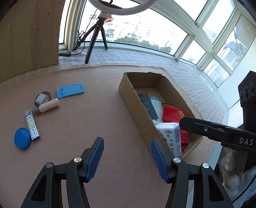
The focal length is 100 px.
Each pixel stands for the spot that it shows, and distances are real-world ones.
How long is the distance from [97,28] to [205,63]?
1.560 m

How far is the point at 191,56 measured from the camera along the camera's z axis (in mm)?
1001

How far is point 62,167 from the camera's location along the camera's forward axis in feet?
0.196

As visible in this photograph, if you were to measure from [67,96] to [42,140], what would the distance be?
13.1cm

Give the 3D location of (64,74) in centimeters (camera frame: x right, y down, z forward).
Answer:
(-20.8, -10.2, 28.6)

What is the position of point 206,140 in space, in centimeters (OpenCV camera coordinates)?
(33.3, 14.6, 33.0)

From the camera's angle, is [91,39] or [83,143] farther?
[91,39]

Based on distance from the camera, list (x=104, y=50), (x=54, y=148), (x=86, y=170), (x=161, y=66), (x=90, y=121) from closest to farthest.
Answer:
1. (x=86, y=170)
2. (x=54, y=148)
3. (x=90, y=121)
4. (x=104, y=50)
5. (x=161, y=66)

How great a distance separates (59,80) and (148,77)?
28.6cm

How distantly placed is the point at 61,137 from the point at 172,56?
1017 mm

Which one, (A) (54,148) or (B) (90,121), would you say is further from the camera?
(B) (90,121)

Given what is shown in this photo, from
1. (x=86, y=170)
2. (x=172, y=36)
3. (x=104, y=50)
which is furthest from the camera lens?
(x=172, y=36)

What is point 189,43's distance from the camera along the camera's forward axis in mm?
713

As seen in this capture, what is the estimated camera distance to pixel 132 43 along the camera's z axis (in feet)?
1.966

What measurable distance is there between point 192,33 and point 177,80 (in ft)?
1.818

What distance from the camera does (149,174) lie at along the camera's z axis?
19.0 centimetres

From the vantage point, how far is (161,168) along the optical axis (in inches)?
2.84

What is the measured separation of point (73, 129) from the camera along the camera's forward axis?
0.199 meters

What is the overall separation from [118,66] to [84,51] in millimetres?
191

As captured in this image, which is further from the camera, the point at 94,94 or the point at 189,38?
the point at 189,38

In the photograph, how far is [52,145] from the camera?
159 mm

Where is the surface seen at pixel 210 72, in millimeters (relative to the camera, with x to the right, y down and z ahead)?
(1247, -508, 1168)

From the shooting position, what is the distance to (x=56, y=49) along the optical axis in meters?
0.270
